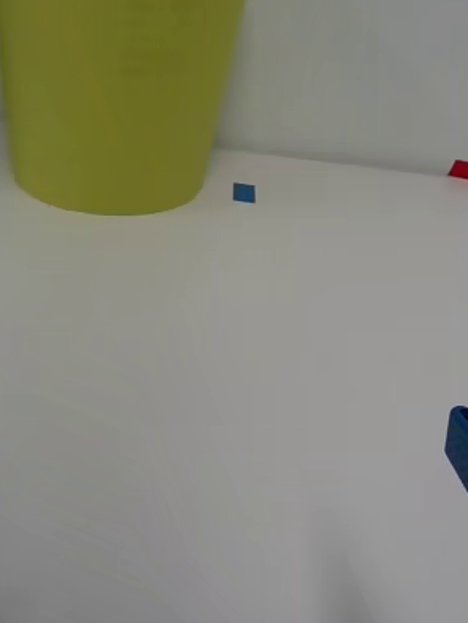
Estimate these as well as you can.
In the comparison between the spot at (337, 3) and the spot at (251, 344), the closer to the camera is the spot at (251, 344).
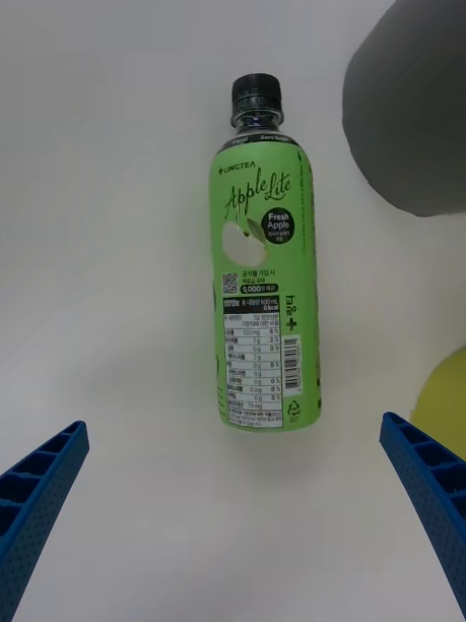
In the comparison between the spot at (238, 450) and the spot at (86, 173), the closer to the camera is the spot at (86, 173).
